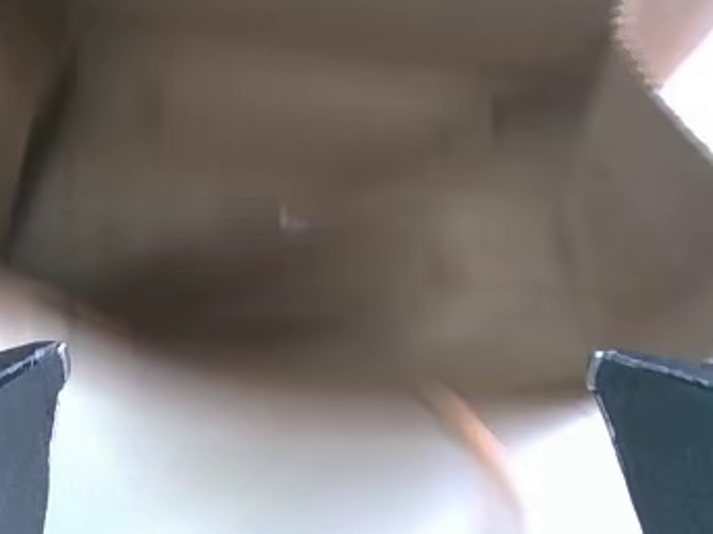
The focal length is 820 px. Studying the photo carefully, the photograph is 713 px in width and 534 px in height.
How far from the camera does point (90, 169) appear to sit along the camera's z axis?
282 mm

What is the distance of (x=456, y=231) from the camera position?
0.255m

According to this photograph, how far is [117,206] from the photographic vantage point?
0.898ft

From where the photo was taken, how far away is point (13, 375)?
83 millimetres

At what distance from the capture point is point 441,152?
27.3cm

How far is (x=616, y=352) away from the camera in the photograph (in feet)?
0.343

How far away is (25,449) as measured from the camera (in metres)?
0.084
